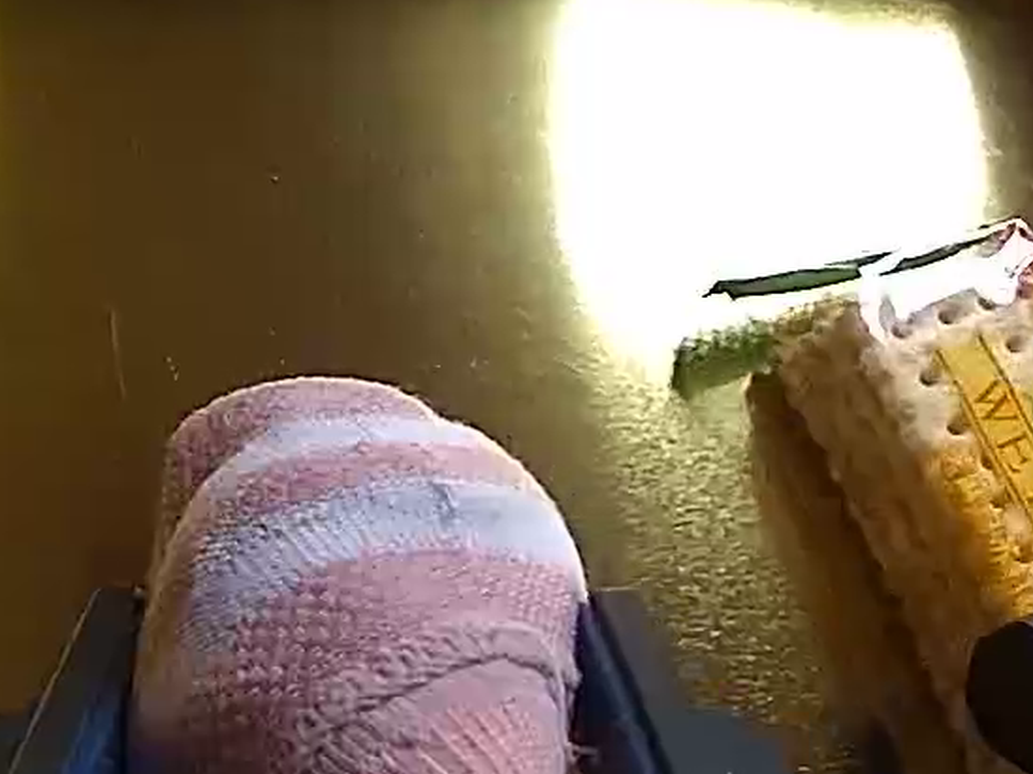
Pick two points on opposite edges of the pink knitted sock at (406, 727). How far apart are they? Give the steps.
Actual span ≈ 3.8 cm
Edges: (134, 703), (567, 742)
Apparent span = √((567 − 134)² + (742 − 703)²) = 435 px
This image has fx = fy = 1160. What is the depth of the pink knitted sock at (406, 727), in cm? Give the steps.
Depth = focal length × actual span / apparent span = 1160 × 3.8 / 435 = 10.1 cm
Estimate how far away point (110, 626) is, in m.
0.110
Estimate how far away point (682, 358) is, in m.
0.175
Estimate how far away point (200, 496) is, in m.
0.115
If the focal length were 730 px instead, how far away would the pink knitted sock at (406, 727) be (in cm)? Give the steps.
Depth = focal length × actual span / apparent span = 730 × 3.8 / 435 = 6.4 cm
